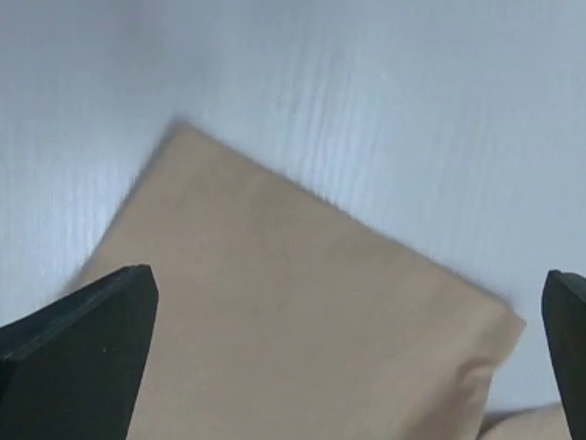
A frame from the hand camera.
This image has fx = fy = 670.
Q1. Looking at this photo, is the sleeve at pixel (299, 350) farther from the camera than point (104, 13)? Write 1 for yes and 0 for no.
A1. 1

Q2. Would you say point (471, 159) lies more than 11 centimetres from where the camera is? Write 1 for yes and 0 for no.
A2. 1

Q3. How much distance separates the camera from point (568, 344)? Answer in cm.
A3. Approximately 12.7 centimetres.

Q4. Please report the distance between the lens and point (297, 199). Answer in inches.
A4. Approximately 9.6 inches.

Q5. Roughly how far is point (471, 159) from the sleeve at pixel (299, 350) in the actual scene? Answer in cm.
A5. Approximately 10.2 centimetres.

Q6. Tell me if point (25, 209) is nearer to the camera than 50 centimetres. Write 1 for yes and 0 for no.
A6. 1

